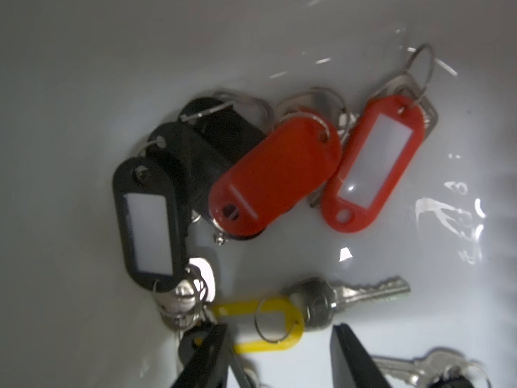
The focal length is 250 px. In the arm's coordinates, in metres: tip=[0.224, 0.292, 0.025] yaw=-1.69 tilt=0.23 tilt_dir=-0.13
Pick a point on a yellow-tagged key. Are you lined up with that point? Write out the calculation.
Yellow-tagged key: pixel (267, 334)
Spot straight below the gripper: (270, 316)
Gap right in the image ≈ -0.001 m
Gap up in the image ≈ -0.008 m
Image right, in the arm's axes = (cos(yaw), sin(yaw)) = (cos(-1.69), sin(-1.69)) = (-0.119, -0.993)
Image up, in the arm's axes = (-sin(yaw), cos(yaw)) = (0.993, -0.119)
Move = gap right × image right + gap up × image up = -0.001 × (-0.119, -0.993) + (-0.008) × (0.993, -0.119) = (-0.008, 0.002) m
Goal = tip + move = (0.224, 0.292) + (-0.008, 0.002) = (0.216, 0.294) m
Distance to move = √((-0.008)² + 0.002²) = 0.008 m
Lined up (within 0.02 m)? 0.008 < 0.02, so yes
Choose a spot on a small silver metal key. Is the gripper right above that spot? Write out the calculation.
Small silver metal key: pixel (320, 299)
Spot straight below the gripper: (270, 316)
Gap right in the image ≈ 0.021 m
Gap up in the image ≈ 0.008 m
Image right, in the arm's axes = (cos(yaw), sin(yaw)) = (cos(-1.69), sin(-1.69)) = (-0.119, -0.993)
Image up, in the arm's axes = (-sin(yaw), cos(yaw)) = (0.993, -0.119)
Move = gap right × image right + gap up × image up = 0.021 × (-0.119, -0.993) + 0.008 × (0.993, -0.119) = (0.005, -0.022) m
Goal = tip + move = (0.224, 0.292) + (0.005, -0.022) = (0.229, 0.270) m
Distance to move = √(0.005² + (-0.022)²) = 0.023 m
Lined up (within 0.02 m)? 0.023 ≥ 0.02, so no
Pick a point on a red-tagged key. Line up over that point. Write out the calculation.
Red-tagged key: pixel (290, 164)
Spot straight below the gripper: (270, 316)
Gap right in the image ≈ 0.007 m
Gap up in the image ≈ 0.061 m
Image right, in the arm's axes = (cos(yaw), sin(yaw)) = (cos(-1.69), sin(-1.69)) = (-0.119, -0.993)
Image up, in the arm's axes = (-sin(yaw), cos(yaw)) = (0.993, -0.119)
Move = gap right × image right + gap up × image up = 0.007 × (-0.119, -0.993) + 0.061 × (0.993, -0.119) = (0.060, -0.014) m
Goal = tip + move = (0.224, 0.292) + (0.060, -0.014) = (0.284, 0.278) m
Distance to move = √(0.060² + (-0.014)²) = 0.062 m
Lined up to begin with (within 0.02 m)? 0.062 ≥ 0.02, so no
